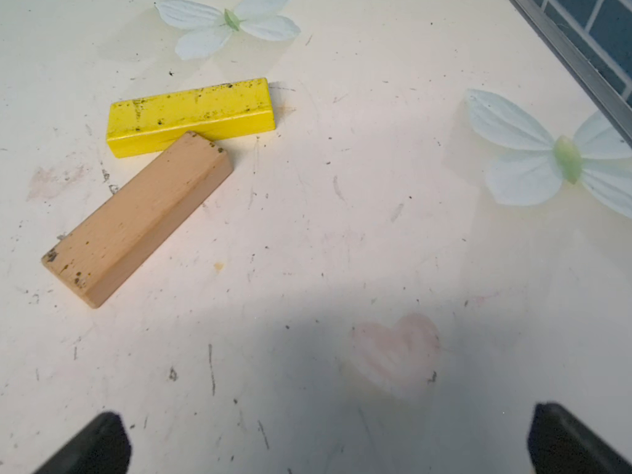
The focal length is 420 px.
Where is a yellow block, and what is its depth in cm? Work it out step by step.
Location: (191, 115)
Edge pixels: (107, 132), (271, 103)
Size in pixels = √((271 - 107)² + (132 - 103)²) = 167 px
Real size ≈ 9.1 cm
Distance = focal length × real size / size in pixels = 420 × 9.1 / 167 = 22.9 cm
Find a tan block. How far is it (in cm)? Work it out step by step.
Location: (138, 217)
Edge pixels: (118, 191), (166, 239)
Size in pixels = √((166 - 118)² + (239 - 191)²) = 68 px
Real size ≈ 3.3 cm
Distance = focal length × real size / size in pixels = 420 × 3.3 / 68 = 20.4 cm
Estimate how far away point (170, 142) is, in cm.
23.6
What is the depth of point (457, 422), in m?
0.152
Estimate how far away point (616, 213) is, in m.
0.206
